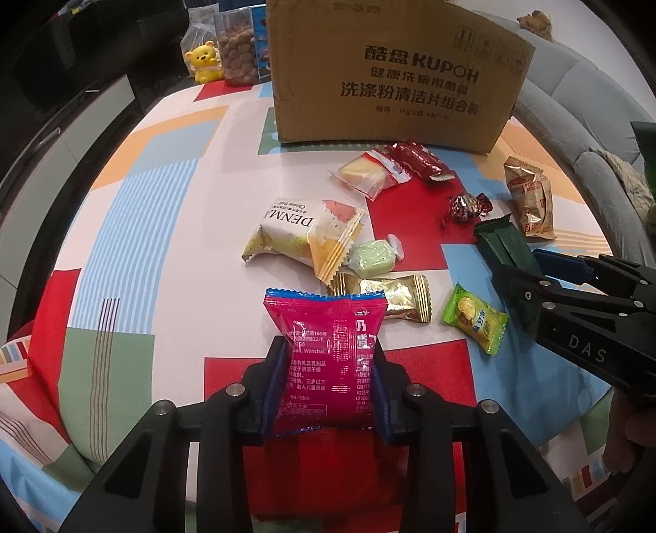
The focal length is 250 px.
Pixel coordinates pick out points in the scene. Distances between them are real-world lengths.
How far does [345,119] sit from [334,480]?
0.822 ft

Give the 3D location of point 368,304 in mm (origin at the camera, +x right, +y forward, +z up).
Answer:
(20, 112, -12)

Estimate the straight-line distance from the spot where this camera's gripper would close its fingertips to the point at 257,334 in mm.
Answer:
37

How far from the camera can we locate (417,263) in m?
0.154

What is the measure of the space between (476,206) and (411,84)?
111 mm

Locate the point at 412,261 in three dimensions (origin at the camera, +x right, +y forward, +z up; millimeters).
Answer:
(56, 155, 11)

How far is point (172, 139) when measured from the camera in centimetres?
22.6

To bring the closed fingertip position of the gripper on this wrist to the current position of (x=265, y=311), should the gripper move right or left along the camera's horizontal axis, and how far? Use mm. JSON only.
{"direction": "left", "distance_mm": 33}

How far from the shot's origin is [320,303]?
0.112 m

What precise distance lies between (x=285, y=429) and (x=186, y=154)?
0.843 ft

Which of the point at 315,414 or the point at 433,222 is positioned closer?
the point at 315,414

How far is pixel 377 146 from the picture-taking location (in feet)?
0.688

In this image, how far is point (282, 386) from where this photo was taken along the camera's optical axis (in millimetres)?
87

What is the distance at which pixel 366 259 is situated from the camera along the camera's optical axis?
142 millimetres

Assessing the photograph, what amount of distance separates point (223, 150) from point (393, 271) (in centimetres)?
19.3

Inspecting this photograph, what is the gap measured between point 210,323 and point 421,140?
23.7cm

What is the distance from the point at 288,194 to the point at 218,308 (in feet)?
0.313

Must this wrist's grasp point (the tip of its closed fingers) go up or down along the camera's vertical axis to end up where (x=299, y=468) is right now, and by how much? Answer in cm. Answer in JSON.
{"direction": "down", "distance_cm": 6.0}

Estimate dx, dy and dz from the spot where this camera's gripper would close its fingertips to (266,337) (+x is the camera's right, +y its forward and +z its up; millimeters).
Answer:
(-32, 1, 3)

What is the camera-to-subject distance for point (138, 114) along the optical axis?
3.406ft

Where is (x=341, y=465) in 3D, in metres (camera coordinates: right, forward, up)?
(0.008, 0.101, -0.094)

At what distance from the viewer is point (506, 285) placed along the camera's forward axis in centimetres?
13.4

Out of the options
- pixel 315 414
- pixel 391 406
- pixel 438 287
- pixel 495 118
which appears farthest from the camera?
pixel 495 118

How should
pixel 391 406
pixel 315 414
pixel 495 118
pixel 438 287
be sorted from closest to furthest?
pixel 391 406 → pixel 315 414 → pixel 438 287 → pixel 495 118

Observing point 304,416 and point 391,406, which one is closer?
point 391,406

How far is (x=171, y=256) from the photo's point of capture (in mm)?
153

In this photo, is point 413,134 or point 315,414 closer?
point 315,414
